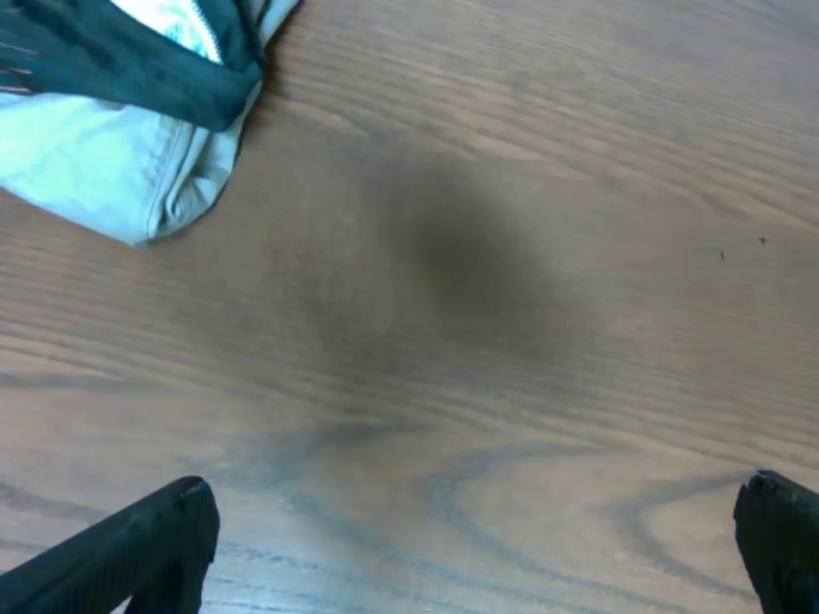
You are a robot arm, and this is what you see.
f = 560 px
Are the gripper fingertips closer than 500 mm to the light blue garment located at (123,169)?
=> yes
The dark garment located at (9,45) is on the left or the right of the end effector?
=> I'd say left.
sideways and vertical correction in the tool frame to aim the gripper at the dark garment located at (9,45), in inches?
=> Go 8.7 in to the left and 2.7 in up.
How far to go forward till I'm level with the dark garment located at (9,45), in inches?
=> About 8.4 in, forward only.
